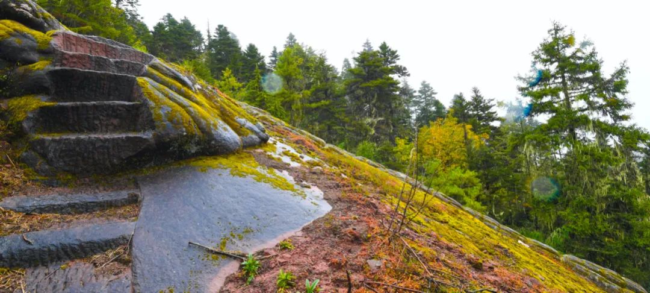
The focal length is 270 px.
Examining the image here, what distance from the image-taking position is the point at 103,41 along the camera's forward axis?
6.12 m

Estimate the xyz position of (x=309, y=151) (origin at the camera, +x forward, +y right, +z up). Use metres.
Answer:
(8.10, -0.46, -0.15)

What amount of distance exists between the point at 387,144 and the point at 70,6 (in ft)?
84.3

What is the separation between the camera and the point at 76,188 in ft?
12.3

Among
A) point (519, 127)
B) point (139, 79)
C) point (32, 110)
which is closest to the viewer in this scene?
point (32, 110)

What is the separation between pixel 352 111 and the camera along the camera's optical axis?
31.9 m

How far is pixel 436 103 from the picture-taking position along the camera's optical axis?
36875 mm

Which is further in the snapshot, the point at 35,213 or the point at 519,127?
the point at 519,127

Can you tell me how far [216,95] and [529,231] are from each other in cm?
2029

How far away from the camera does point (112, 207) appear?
11.9ft

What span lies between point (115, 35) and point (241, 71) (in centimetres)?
1529

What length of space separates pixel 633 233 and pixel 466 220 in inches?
536

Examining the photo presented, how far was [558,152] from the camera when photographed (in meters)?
14.8

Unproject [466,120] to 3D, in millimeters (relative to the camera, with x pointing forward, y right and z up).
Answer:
(27094, 14256, 2633)

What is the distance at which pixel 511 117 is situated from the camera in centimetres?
7006

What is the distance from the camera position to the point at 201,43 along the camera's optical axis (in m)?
48.3

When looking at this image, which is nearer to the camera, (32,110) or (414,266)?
(414,266)

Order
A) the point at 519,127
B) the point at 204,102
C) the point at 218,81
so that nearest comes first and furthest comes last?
the point at 204,102 < the point at 218,81 < the point at 519,127

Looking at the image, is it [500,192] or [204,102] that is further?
[500,192]

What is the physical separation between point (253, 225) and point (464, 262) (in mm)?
2782

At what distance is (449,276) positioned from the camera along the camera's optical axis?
2.84 m

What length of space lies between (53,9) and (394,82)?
26.5m

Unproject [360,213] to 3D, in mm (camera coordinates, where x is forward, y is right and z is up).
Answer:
(4270, 568, -1054)
